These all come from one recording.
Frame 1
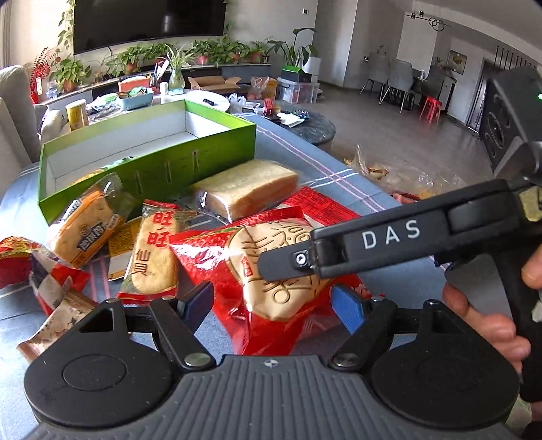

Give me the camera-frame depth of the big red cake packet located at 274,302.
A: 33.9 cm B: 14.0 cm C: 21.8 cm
B

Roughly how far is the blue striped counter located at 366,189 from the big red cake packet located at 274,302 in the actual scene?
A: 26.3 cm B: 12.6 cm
A

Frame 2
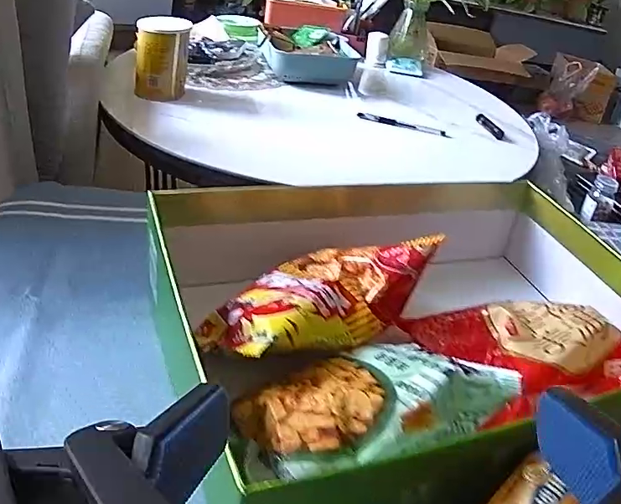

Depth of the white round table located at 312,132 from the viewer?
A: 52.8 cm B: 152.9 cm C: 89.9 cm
C

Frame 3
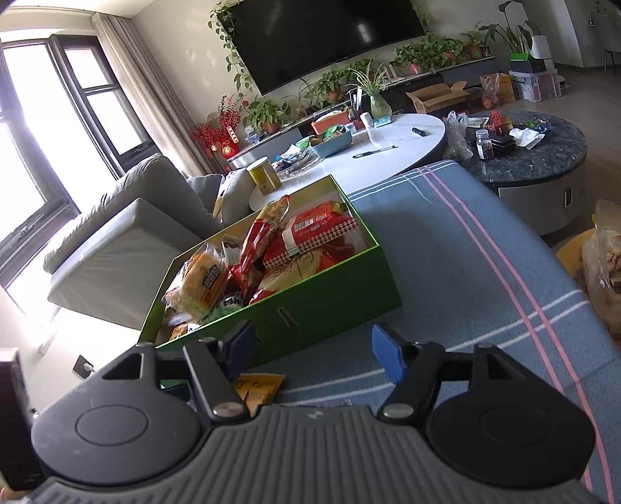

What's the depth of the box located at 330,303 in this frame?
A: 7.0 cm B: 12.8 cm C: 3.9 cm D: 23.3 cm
D

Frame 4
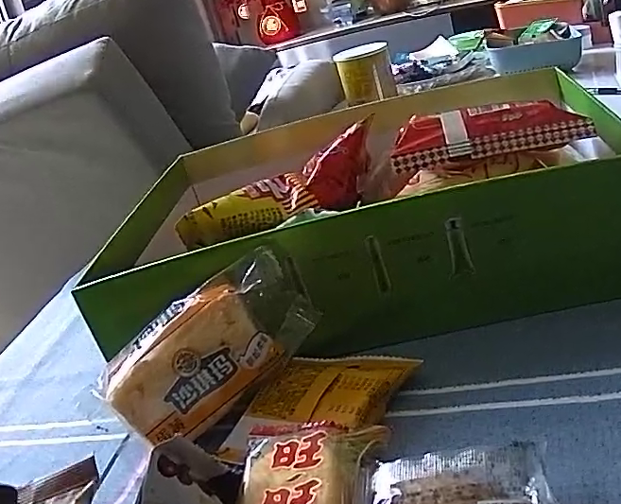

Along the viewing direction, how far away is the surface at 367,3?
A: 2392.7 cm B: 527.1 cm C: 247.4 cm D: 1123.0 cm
C

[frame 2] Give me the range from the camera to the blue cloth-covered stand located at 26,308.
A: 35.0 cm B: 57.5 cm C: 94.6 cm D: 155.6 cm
A

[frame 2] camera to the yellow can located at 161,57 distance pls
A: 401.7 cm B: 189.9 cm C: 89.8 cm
C

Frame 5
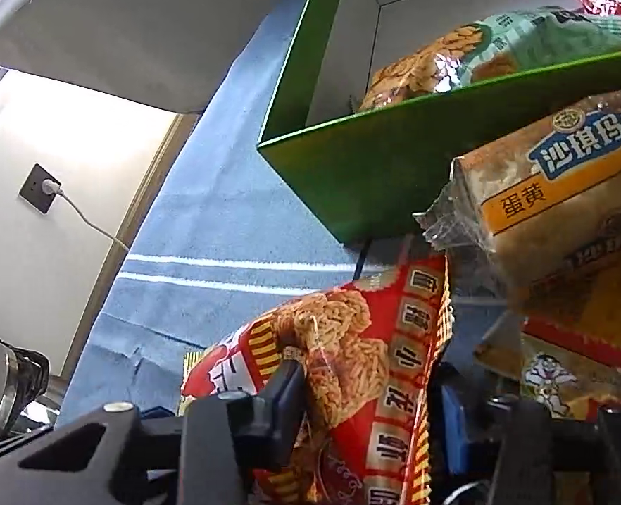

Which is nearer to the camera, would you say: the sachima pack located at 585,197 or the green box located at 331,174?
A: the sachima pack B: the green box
A

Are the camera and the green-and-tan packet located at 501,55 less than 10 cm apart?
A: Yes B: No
B

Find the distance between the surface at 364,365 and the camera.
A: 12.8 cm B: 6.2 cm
A

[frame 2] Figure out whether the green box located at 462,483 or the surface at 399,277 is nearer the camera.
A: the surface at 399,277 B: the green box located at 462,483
B

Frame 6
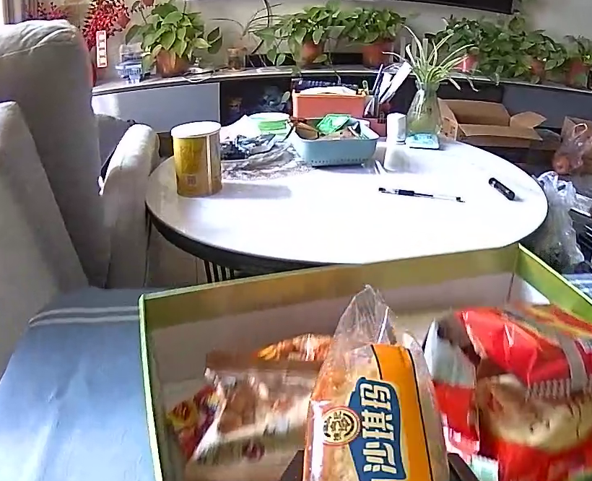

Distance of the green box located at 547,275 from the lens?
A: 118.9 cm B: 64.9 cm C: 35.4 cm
C

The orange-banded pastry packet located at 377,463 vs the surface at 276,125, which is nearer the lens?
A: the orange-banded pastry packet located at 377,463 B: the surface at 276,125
A

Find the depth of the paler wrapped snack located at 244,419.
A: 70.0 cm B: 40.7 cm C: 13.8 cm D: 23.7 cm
D

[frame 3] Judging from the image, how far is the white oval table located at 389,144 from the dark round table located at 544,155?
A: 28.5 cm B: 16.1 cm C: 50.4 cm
C

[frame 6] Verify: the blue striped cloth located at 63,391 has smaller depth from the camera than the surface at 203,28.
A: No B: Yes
B

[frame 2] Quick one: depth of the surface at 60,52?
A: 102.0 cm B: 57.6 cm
B

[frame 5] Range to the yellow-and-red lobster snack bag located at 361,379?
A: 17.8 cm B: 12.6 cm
B

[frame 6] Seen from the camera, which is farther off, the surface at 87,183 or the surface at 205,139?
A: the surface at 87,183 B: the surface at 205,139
B

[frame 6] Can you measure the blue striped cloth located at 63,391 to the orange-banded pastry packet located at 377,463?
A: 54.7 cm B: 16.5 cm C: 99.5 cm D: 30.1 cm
D

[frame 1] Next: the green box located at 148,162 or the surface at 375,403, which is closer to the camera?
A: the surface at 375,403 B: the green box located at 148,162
A

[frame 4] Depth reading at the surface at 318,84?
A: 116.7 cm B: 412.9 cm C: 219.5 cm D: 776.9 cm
A

